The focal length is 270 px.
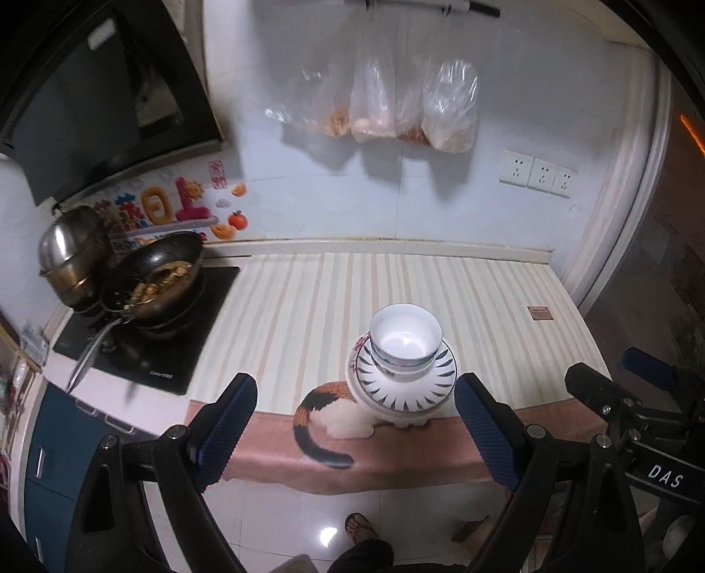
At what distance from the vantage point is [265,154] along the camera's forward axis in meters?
0.578

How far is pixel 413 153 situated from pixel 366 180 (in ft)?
0.457

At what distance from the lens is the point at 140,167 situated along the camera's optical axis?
47.4 cm

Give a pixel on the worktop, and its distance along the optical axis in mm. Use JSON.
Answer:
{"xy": [309, 309], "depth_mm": 625}

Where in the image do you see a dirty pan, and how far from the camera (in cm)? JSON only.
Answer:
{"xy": [163, 278], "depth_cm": 58.5}

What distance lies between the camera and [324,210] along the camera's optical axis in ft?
2.289

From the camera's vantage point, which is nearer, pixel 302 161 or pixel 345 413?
pixel 345 413

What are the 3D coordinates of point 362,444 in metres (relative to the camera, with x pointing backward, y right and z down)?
(-0.404, 0.016, 0.248)

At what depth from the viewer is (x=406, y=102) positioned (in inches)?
17.09

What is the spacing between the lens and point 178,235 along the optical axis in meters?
0.632

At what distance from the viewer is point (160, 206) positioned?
663 mm

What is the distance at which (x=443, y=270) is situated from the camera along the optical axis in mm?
720

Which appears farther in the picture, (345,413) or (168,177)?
(168,177)

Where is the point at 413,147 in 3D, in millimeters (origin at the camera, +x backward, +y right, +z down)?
(-558, 142, -358)

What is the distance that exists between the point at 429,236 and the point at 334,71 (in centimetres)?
51.3

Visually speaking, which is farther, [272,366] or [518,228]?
[518,228]

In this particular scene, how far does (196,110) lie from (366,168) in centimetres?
42.9

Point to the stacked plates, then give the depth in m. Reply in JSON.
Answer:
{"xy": [406, 390], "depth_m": 0.450}

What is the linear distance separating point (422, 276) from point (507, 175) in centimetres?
37.1

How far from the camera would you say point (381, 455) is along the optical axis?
39.0 centimetres
